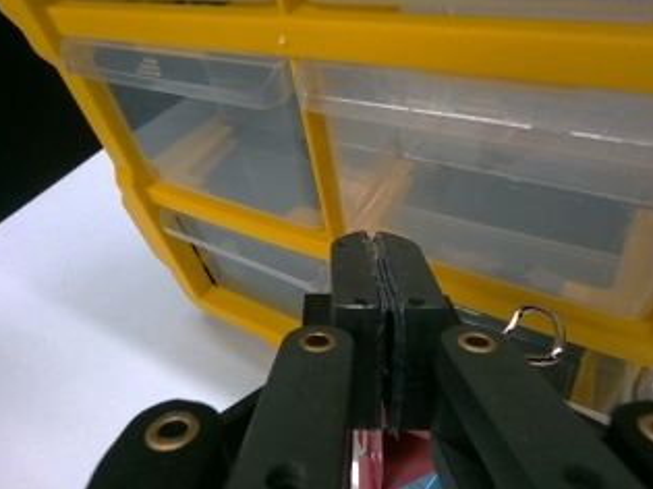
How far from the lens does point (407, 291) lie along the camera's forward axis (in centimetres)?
8.4

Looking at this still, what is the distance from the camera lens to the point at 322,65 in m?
0.133

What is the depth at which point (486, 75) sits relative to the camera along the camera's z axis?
10.9 cm

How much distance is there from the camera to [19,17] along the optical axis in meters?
0.188

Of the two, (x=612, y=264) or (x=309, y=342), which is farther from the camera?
(x=612, y=264)

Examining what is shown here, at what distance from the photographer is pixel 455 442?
6.9cm

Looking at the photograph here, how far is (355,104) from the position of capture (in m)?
0.132

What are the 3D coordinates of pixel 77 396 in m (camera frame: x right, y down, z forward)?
(-0.169, 0.104, 0.307)

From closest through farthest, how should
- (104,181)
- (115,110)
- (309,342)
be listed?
(309,342) < (115,110) < (104,181)

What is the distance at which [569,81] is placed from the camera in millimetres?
100

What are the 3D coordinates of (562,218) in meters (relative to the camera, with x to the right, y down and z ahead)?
(0.071, -0.008, 0.133)

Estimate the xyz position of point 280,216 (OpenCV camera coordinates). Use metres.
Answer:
(-0.021, -0.013, 0.209)

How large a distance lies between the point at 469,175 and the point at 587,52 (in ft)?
0.166

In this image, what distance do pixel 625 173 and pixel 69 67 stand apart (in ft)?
0.695

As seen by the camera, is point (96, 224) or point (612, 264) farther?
point (96, 224)

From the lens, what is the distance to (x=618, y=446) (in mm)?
55

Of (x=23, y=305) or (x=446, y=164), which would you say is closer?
(x=446, y=164)

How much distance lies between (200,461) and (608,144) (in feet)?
0.366

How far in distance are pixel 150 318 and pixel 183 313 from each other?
26 millimetres

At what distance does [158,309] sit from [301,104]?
254mm

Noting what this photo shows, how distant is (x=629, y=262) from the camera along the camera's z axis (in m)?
0.131

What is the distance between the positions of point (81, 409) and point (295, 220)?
213 mm

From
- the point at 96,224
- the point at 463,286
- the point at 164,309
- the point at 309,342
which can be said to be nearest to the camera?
the point at 309,342
